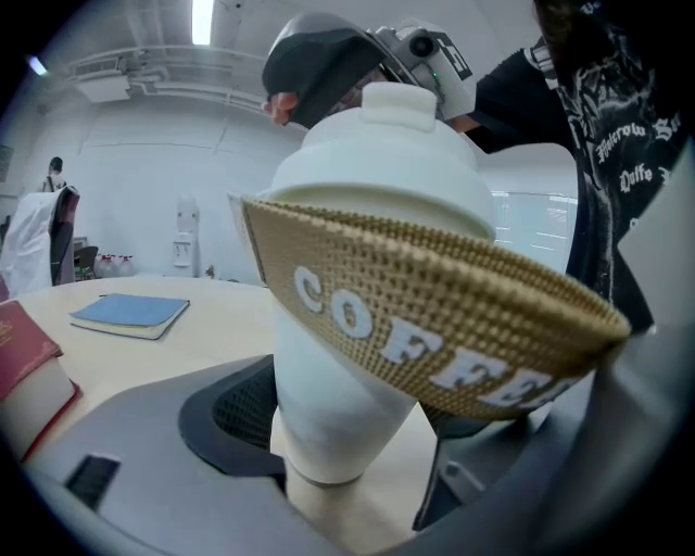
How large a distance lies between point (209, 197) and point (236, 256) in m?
0.995

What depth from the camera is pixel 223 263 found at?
2.150 metres

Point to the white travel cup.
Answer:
[326,396]

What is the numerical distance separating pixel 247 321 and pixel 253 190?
2.717 m

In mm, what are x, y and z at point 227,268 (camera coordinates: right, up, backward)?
(-1836, 122, -2199)

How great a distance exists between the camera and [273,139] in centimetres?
214.0

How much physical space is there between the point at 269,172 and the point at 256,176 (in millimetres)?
227

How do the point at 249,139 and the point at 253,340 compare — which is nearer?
the point at 253,340

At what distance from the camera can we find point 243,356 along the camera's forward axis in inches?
7.29

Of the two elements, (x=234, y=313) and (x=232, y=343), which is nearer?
(x=232, y=343)

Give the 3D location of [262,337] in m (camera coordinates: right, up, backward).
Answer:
(-0.138, -0.098, -0.241)

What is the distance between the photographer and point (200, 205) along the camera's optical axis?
5.878 ft

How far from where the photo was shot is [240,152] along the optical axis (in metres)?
1.926

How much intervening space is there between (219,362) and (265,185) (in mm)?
2885

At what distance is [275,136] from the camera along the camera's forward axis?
7.026 ft

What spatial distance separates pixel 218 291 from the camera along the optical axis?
14.78 inches

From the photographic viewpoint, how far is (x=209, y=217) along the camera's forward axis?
1903mm

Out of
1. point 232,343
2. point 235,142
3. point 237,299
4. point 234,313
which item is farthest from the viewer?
point 235,142
